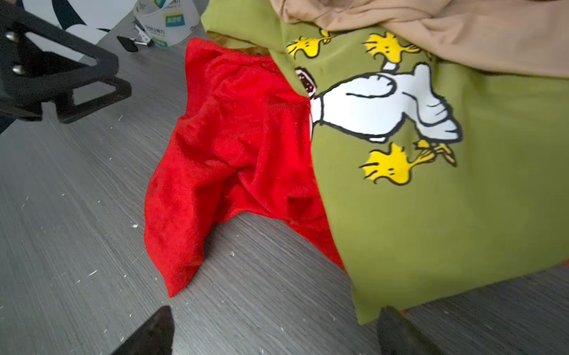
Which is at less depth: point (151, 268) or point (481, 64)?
point (481, 64)
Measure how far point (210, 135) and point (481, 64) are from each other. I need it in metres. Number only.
0.217
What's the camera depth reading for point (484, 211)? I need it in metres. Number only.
0.128
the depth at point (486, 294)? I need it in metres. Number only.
0.149
